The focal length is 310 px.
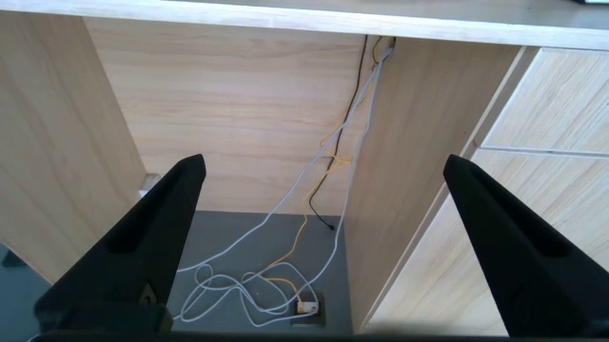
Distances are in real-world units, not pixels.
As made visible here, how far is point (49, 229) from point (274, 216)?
725mm

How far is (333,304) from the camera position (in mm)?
1090

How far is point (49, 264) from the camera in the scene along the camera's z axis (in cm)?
73.6

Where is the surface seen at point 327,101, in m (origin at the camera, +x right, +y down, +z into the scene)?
(0.059, -0.225, 0.921)

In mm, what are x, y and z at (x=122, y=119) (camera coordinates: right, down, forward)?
(-557, -184, 966)

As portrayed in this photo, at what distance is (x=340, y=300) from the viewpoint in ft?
3.602

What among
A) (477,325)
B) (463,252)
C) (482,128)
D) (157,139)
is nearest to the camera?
(482,128)

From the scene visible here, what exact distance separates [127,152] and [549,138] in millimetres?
1053

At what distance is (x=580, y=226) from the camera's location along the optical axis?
0.507m

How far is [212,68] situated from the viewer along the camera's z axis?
86.2cm

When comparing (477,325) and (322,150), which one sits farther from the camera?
(322,150)

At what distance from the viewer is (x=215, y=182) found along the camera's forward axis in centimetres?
117.8

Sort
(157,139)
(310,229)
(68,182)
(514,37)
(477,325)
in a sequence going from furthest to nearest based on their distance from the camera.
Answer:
(310,229), (157,139), (477,325), (68,182), (514,37)

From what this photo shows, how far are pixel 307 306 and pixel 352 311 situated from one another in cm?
14.7

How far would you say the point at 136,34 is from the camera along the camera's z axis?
2.622ft

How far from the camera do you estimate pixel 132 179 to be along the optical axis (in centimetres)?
104.1

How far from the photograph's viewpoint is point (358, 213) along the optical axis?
1037 mm

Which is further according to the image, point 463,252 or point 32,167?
point 32,167

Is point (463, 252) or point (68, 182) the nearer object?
point (463, 252)

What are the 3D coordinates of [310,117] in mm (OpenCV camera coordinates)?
(11, -187, 965)

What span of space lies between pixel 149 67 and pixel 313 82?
17.46 inches

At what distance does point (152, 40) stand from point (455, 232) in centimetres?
82.1

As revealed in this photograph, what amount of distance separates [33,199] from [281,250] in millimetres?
743
